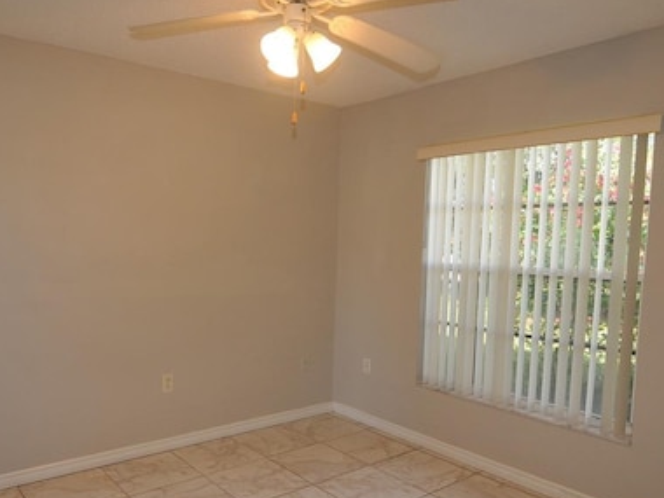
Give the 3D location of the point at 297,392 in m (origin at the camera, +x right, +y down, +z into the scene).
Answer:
(-0.27, 1.09, 3.94)

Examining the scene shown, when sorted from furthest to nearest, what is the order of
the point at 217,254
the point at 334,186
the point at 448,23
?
1. the point at 334,186
2. the point at 217,254
3. the point at 448,23

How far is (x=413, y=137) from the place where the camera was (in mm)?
3643

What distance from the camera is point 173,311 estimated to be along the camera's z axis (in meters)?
3.25

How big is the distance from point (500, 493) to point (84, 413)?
237cm

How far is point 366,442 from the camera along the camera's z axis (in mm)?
3559

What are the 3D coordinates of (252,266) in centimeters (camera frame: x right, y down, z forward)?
(-56, 13, 363)

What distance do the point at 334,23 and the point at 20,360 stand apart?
7.50ft

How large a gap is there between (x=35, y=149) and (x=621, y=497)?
3.45 meters

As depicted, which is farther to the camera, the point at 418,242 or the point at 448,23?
the point at 418,242

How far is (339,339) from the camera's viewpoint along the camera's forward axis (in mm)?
4136

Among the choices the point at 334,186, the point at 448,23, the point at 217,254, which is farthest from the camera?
the point at 334,186

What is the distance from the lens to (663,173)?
2.60m

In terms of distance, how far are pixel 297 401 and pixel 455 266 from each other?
1.55 m

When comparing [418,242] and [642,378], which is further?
[418,242]

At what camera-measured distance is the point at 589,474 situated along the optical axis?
2783 millimetres

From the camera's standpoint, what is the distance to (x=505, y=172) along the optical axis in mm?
3156

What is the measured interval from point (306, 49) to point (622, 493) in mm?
2547

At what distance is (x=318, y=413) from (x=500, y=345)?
158 centimetres

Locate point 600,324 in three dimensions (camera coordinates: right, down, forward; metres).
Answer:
(1.33, 0.38, 2.78)

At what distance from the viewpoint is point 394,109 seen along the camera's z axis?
3.76 metres

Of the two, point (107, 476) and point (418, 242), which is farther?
point (418, 242)

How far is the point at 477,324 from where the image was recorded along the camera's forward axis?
3.30 m
